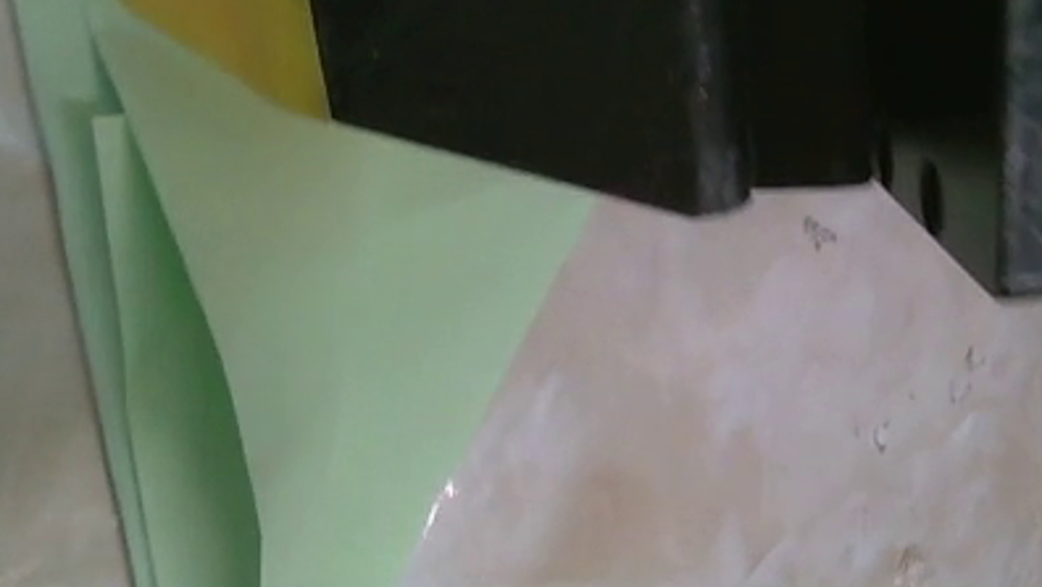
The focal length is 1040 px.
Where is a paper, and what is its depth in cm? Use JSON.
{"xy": [196, 522], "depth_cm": 12.5}
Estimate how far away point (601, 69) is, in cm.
7.7
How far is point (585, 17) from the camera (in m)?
0.076
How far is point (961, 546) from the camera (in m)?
0.272
